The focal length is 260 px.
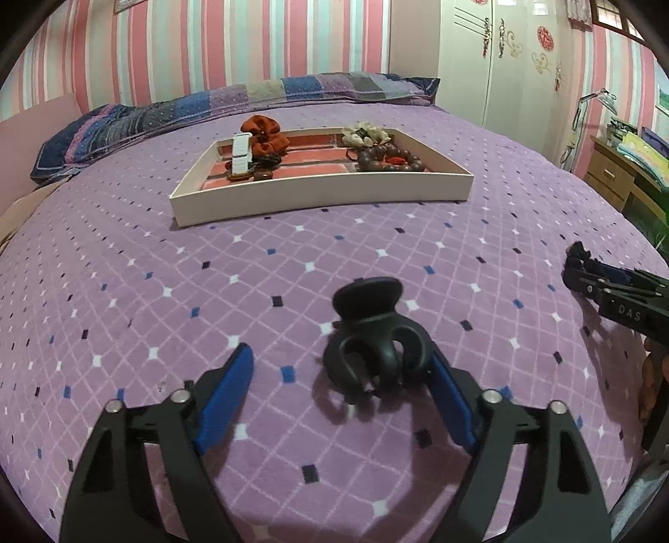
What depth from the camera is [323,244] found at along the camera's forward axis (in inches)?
7.68

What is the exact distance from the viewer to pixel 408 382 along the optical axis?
0.099 m

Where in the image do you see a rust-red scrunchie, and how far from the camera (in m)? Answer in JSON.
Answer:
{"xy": [266, 133], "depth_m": 0.361}

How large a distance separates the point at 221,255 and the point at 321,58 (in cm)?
176.4

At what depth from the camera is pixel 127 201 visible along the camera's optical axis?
29.3 centimetres

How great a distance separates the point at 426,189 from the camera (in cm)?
25.0

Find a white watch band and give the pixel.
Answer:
(241, 156)

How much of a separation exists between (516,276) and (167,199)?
1.288 feet

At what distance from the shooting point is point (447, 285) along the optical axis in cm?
16.4

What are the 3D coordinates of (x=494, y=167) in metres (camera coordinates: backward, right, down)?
(-0.391, 0.302, -0.203)

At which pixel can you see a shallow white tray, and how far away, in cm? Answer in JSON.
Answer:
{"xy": [322, 194], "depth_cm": 23.4}

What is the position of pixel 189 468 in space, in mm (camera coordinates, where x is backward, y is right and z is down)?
(-41, -35, 46)

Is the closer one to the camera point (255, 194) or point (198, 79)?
point (255, 194)

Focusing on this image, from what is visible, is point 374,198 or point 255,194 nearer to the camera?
point 255,194

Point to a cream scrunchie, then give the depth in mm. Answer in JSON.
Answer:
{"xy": [366, 133], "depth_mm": 399}

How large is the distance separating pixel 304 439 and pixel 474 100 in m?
1.721

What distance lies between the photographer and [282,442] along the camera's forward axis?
93mm

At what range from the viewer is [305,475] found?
8.3 centimetres

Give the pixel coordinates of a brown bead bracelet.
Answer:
(389, 158)

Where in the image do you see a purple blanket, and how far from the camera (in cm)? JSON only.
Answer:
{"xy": [335, 259], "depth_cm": 18.2}

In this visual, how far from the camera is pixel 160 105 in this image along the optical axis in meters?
0.847

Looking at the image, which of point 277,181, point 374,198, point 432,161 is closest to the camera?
point 277,181

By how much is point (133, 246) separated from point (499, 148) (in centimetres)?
78.8
